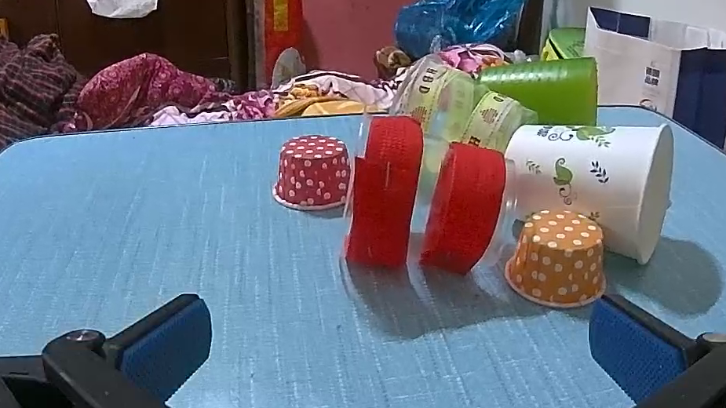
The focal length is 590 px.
Distance of the blue table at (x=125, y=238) from the lens? Reply in plain English. It's 29.8 centimetres away.
Planning a pinch grasp on the orange dotted cup at (x=558, y=257): how wide is it? Reply in plain English. Just about 4.4 centimetres.
which is deeper the orange dotted cup at (x=558, y=257) or the red dotted cup at (x=313, y=171)
Reply in plain English. the red dotted cup
